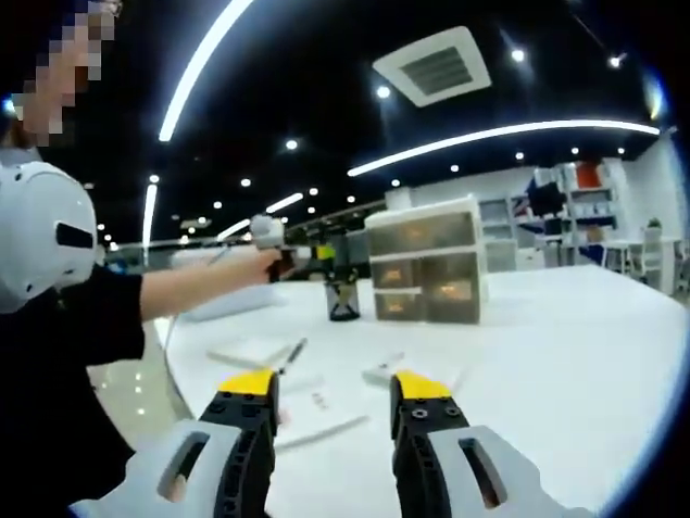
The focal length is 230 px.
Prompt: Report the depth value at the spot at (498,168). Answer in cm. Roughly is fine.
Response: 426 cm

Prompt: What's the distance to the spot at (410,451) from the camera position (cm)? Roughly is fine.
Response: 5 cm

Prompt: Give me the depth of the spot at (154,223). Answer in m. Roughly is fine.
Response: 4.29 m

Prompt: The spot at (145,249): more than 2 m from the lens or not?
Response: Yes

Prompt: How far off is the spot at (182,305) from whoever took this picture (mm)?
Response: 366 mm

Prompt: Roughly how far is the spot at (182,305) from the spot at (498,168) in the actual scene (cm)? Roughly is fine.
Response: 598 cm

